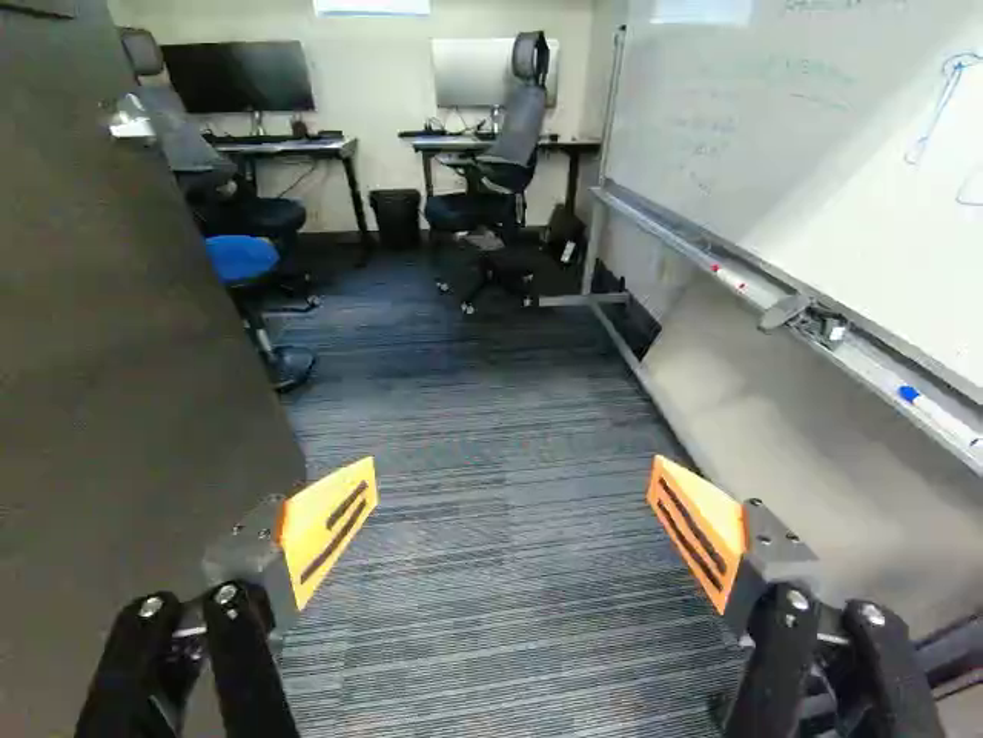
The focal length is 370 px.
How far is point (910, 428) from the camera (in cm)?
69.4
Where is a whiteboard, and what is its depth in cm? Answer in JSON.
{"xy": [810, 129], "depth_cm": 71.9}
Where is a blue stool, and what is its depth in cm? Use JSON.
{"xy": [243, 260], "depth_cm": 124.9}
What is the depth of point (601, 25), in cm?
226.2
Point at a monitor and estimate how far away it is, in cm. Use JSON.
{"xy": [257, 76], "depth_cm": 219.9}
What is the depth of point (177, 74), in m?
2.094
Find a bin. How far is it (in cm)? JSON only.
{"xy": [397, 206], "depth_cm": 273.2}
